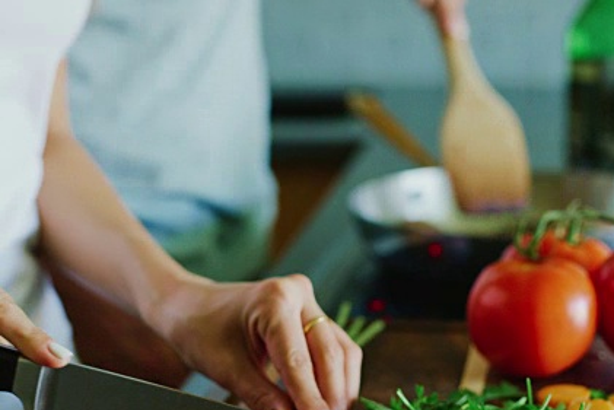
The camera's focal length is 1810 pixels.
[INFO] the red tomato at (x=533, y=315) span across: 78 millimetres
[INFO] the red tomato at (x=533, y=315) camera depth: 1084 millimetres
